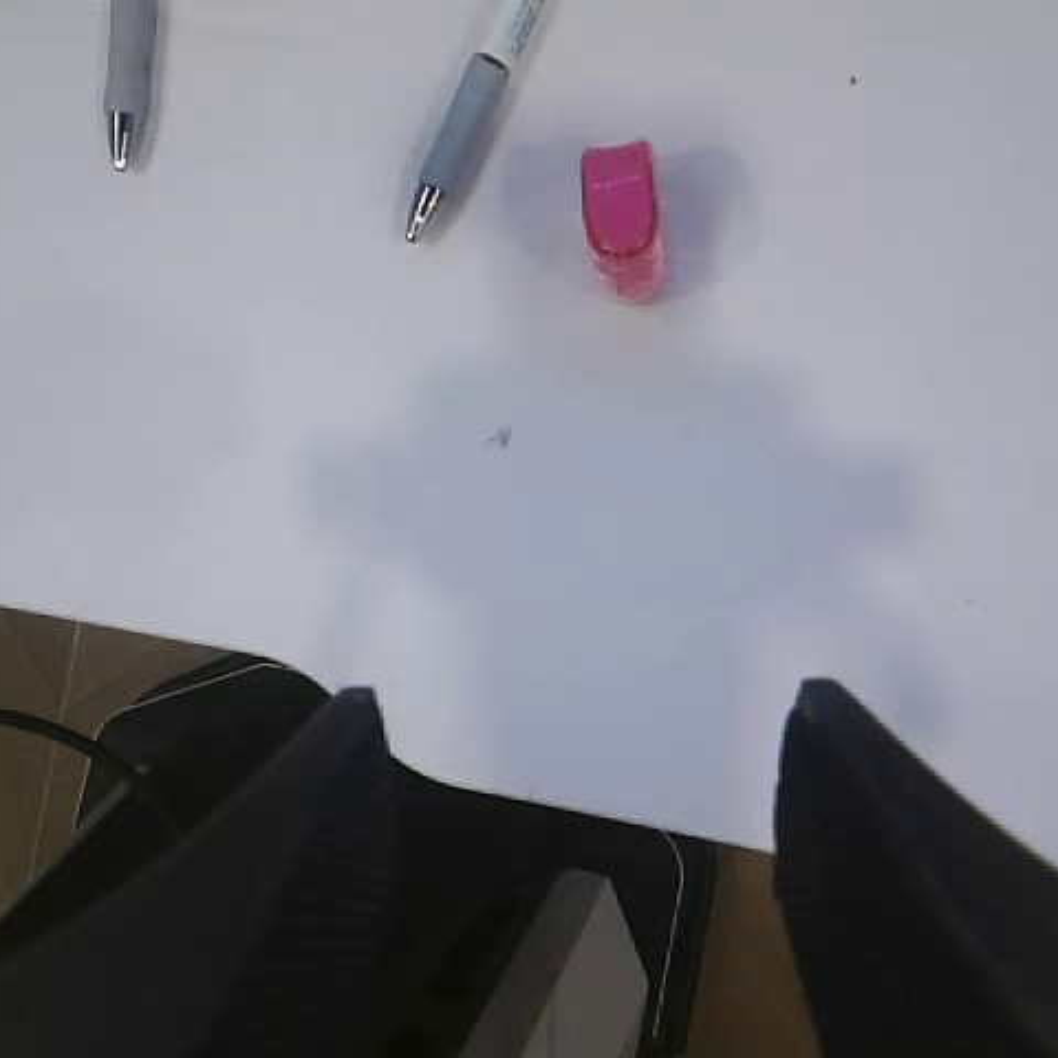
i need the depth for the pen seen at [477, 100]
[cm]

30.7 cm

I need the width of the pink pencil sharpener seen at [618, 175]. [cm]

1.8 cm

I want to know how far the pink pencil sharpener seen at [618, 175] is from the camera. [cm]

27.6 cm

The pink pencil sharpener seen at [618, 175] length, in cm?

4.0 cm

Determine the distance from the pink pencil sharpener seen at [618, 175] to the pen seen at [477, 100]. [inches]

2.3 in

